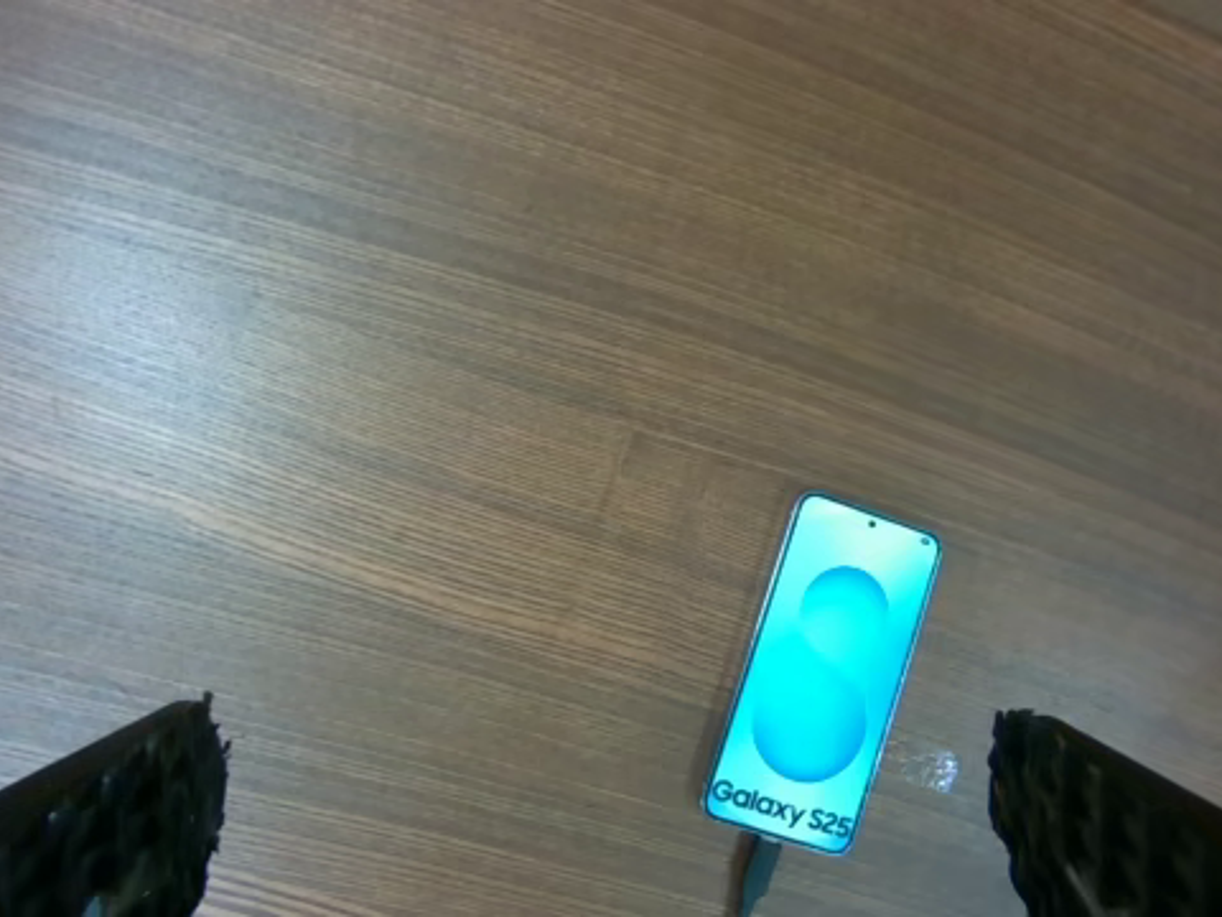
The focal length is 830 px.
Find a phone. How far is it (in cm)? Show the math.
Location: (856, 569)
Endpoints: (772, 838), (875, 512)
Size in the image = sqrt((875 - 772)^2 + (838 - 512)^2) = 342 px
True size: about 14.7 cm
Distance from the camera = focal length * true size / size in the image = 830 * 14.7 / 342 = 35.7 cm
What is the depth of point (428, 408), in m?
0.348
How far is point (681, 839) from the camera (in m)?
0.354
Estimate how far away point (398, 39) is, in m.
0.355
